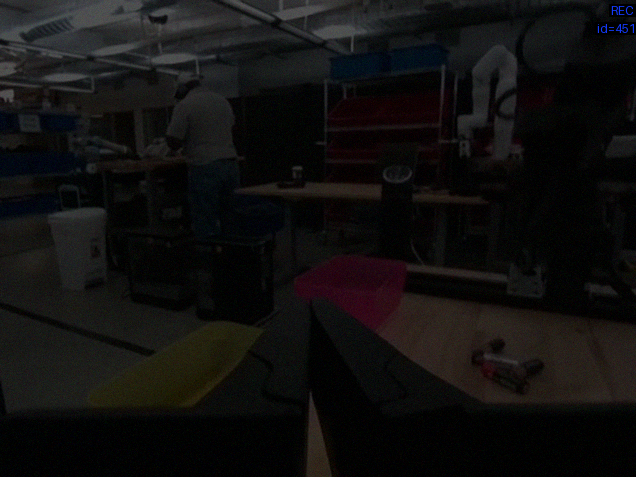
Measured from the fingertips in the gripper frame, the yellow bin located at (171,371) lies 11.1 cm to the left, 20.9 cm down and 25.8 cm forward.
